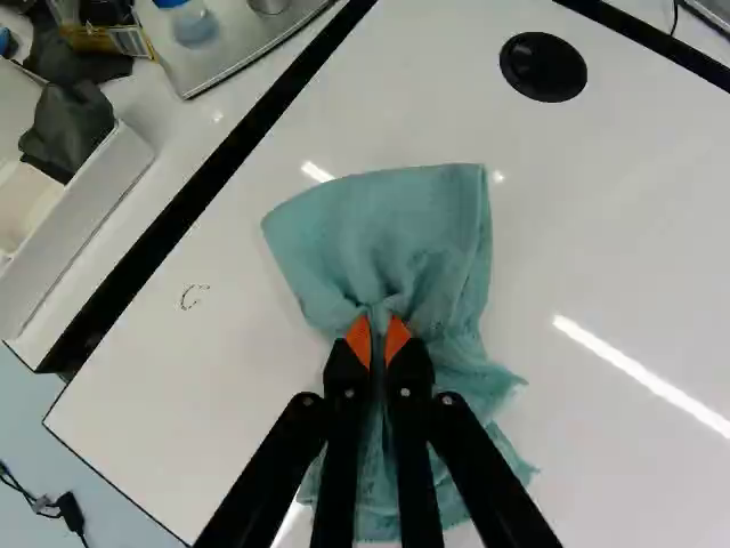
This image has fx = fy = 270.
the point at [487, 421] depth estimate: 17.1 cm
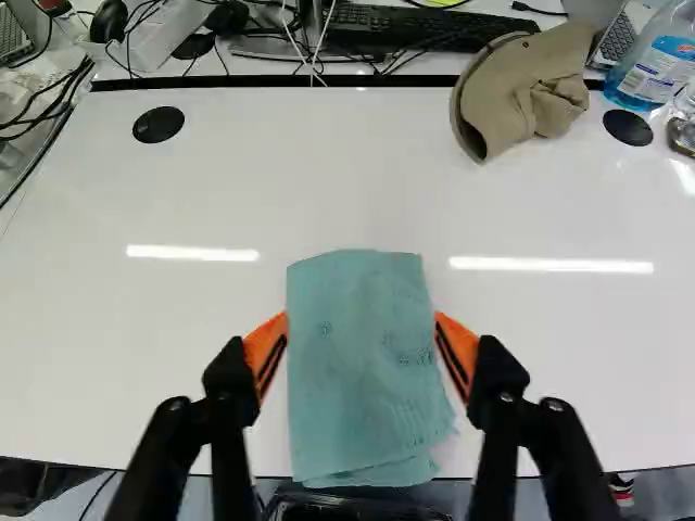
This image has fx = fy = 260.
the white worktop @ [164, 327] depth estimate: 31.8 cm
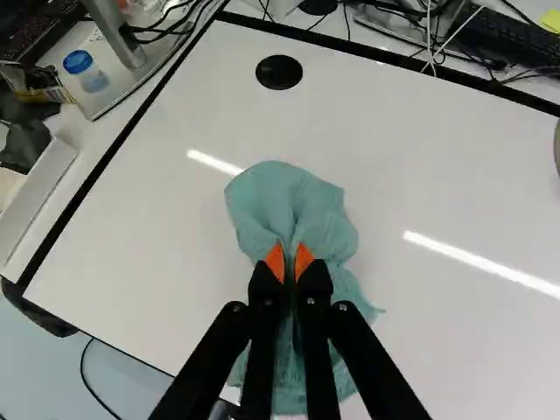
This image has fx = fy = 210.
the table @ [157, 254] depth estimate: 29.0 cm
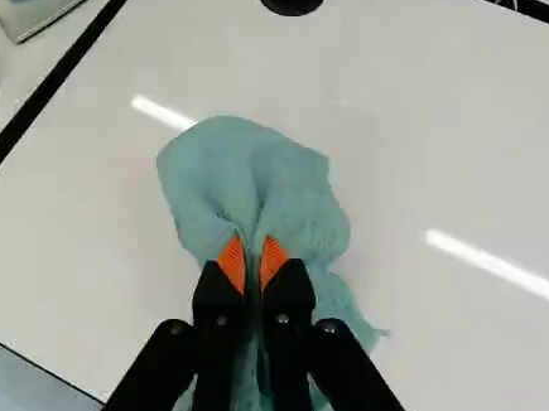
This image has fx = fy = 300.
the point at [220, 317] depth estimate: 12.3 cm
